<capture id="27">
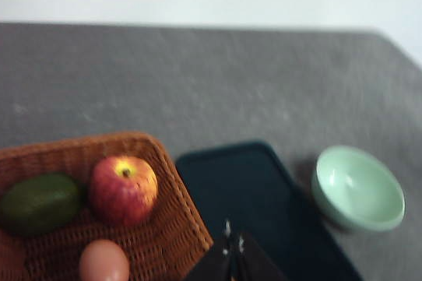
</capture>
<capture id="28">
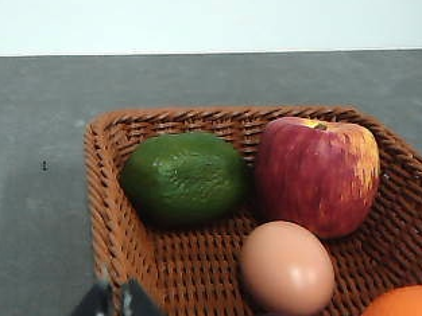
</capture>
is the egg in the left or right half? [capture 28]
Right
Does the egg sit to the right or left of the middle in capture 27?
Left
